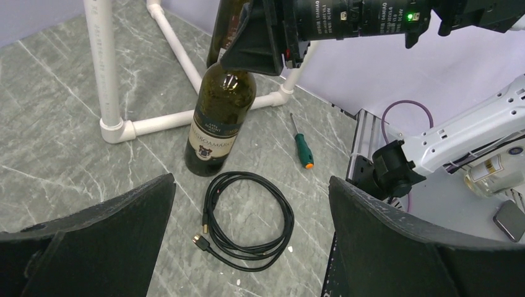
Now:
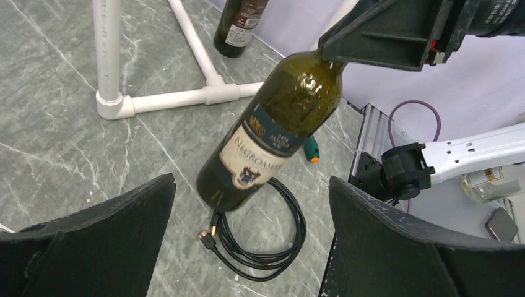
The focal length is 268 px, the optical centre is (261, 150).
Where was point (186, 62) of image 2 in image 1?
[182, 86]
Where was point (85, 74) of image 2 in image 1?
[90, 105]
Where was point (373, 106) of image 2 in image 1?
[366, 111]
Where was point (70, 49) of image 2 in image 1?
[76, 84]
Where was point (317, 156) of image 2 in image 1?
[311, 162]
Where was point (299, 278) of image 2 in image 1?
[301, 280]
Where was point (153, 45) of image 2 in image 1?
[150, 74]
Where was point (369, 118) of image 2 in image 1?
[363, 123]
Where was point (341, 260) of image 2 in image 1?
[341, 260]
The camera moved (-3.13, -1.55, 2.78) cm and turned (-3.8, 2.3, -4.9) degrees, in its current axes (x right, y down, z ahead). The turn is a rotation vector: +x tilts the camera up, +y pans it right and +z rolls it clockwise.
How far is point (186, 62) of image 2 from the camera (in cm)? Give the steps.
Same point in image 1: (182, 86)
Lens distortion: small
Corrected for the turn = (182, 86) rotated by (3.8, -2.3, 4.9) degrees = (175, 59)
Shift in x = 175 - 186 = -11 px
Pixels from centre = 175 - 261 = -86 px
Depth = (focal length * move right - pixels from centre * move ahead) / shift = (268 * (-3.13) - (-86) * 2.78) / (-11) = (-838.84 - (-239.08)) / (-11) = -599.76 / (-11) = 54.5 cm
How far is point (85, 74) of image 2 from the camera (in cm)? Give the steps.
Same point in image 1: (90, 105)
Lens distortion: small
Corrected for the turn = (90, 105) rotated by (3.8, -2.3, 4.9) degrees = (77, 69)
Shift in x = 77 - 85 = -8 px, too small to triangulate
Estimated depth: about 43.0 cm
